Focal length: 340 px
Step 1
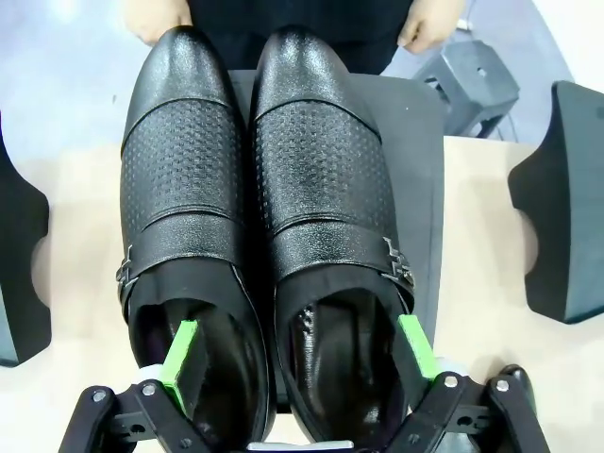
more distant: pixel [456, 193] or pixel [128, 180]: pixel [456, 193]
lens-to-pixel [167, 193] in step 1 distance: 16.1 centimeters
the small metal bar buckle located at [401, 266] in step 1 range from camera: 16.4 centimeters
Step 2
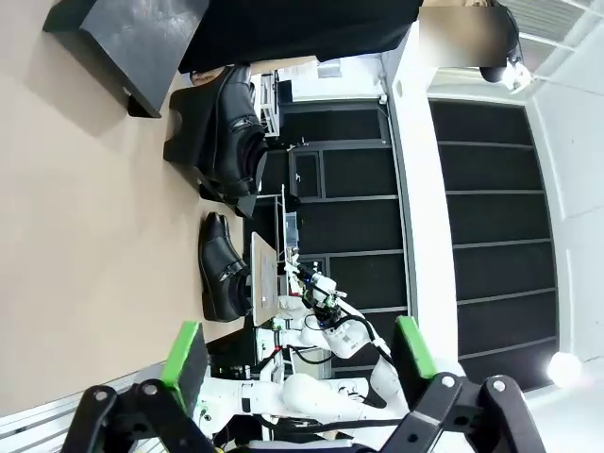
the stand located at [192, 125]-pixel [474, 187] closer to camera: the stand located at [192, 125]
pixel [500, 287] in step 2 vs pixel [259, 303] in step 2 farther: pixel [500, 287] in step 2
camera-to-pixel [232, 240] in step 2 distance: 113.5 centimeters
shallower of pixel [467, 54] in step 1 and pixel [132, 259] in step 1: pixel [132, 259] in step 1
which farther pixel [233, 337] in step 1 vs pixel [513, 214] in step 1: pixel [513, 214] in step 1
